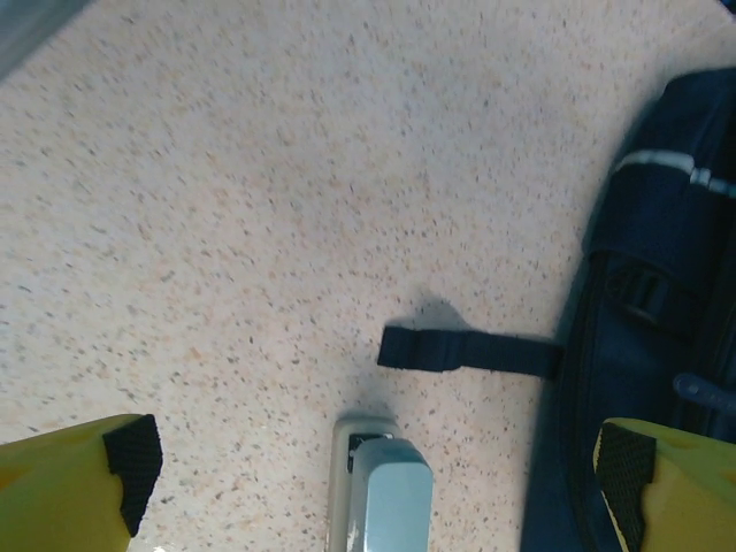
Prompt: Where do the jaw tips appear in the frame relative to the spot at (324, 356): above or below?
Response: below

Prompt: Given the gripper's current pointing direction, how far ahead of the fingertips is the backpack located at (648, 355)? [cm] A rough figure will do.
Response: 16cm

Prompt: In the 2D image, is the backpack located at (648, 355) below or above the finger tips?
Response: above

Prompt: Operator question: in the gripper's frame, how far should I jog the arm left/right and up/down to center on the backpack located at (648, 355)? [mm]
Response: right 172mm / down 99mm

